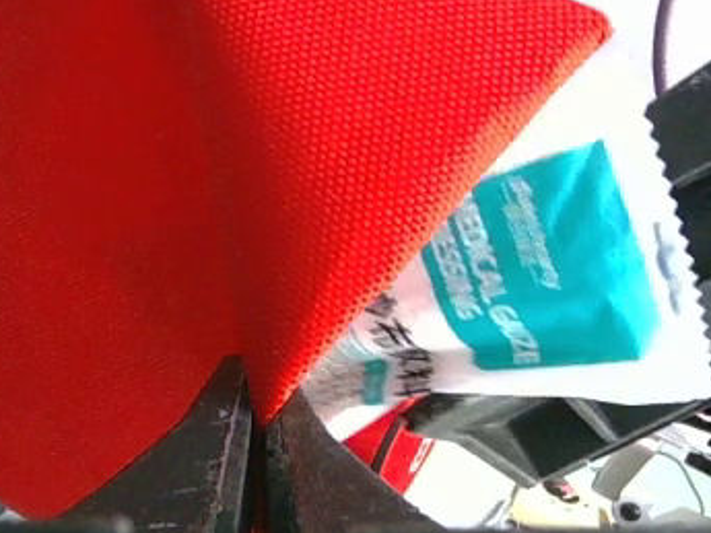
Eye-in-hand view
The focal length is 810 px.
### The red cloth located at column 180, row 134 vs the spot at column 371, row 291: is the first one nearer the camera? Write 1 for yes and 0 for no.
0

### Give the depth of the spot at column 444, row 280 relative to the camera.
14.0 cm

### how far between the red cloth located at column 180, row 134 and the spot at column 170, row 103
0.6 cm

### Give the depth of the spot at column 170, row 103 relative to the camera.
14.0 cm

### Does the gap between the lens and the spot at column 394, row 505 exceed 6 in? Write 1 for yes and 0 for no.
0

